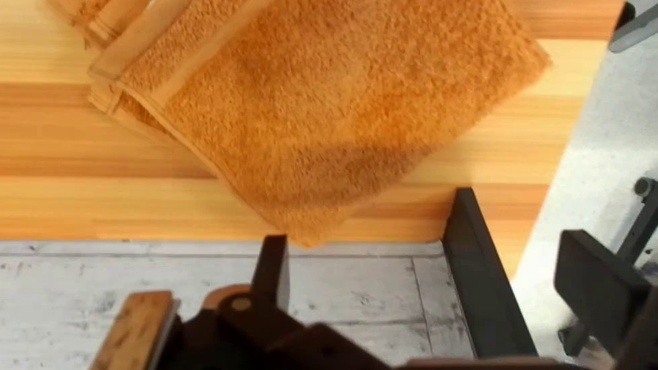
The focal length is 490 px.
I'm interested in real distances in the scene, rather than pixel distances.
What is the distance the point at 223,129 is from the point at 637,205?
1028 millimetres

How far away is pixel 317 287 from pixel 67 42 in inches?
7.07

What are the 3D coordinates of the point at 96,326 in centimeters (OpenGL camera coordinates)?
(-12.1, -7.4, -25.9)

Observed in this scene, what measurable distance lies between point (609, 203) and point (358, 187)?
927mm

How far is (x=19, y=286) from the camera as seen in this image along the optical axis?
280mm

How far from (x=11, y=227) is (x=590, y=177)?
97.2cm

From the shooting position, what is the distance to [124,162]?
11.13 inches

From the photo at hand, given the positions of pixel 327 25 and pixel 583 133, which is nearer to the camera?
pixel 327 25

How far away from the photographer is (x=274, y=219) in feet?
0.931

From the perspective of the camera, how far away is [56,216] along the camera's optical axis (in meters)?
0.305

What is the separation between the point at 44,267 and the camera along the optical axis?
11.52 inches

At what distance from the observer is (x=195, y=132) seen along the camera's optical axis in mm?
253

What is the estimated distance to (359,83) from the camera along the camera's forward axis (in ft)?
0.787

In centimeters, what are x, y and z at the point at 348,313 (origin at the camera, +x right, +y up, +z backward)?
(1.1, -7.1, -27.2)

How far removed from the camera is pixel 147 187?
29.2cm

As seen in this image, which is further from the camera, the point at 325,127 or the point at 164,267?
the point at 164,267

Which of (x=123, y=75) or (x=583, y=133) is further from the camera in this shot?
(x=583, y=133)

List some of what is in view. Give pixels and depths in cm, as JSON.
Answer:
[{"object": "folded orange towel", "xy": [317, 89], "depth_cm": 24.0}]
